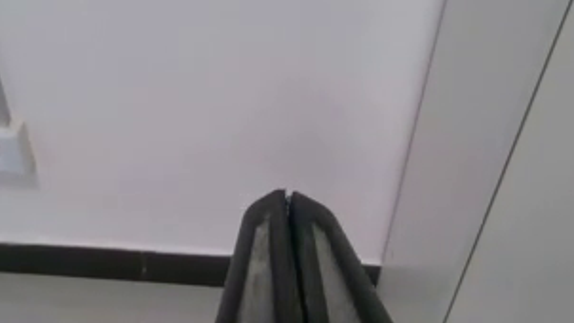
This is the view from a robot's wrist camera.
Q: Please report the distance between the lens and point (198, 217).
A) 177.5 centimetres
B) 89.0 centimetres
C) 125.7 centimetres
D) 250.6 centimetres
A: B) 89.0 centimetres
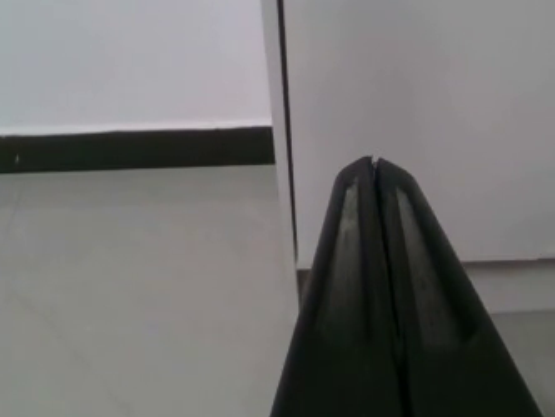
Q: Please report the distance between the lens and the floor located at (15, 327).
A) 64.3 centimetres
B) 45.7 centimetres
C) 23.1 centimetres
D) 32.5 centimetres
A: A) 64.3 centimetres
